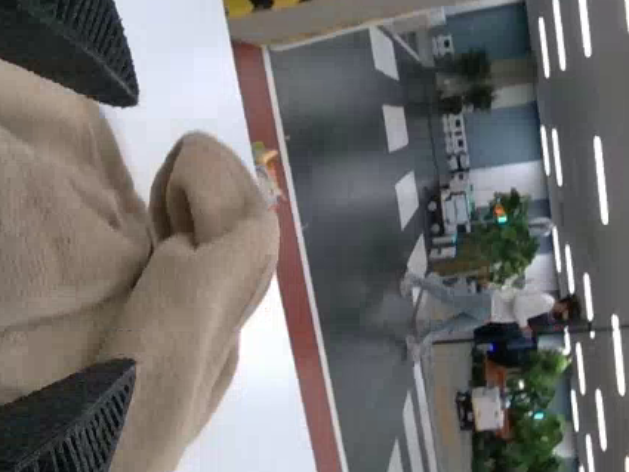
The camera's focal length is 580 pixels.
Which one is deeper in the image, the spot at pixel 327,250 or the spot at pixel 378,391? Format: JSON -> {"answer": "spot at pixel 378,391"}
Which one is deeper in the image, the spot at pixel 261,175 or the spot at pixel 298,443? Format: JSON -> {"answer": "spot at pixel 261,175"}
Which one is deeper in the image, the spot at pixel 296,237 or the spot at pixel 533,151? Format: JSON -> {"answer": "spot at pixel 533,151"}
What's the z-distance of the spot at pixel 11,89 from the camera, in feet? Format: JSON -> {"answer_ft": 0.9}
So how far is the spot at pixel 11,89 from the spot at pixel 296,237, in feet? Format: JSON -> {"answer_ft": 9.4}
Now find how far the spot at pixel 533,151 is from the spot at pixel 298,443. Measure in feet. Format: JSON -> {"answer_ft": 38.1}
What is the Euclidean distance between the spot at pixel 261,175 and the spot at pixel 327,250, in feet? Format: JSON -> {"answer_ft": 5.6}
